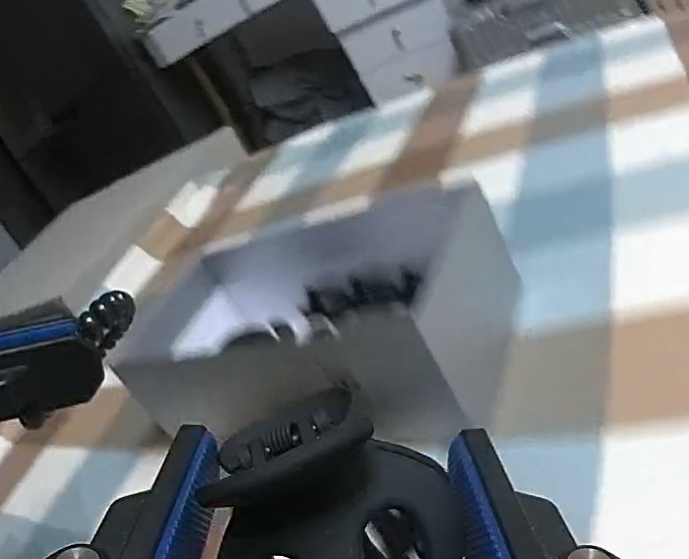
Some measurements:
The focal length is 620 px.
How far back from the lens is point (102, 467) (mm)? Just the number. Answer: 352
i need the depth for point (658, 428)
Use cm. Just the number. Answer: 19.1
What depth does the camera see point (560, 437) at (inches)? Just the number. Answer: 8.3
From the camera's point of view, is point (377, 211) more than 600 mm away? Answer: Nope
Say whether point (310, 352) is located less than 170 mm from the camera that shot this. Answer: Nope
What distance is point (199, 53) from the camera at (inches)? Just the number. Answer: 81.4
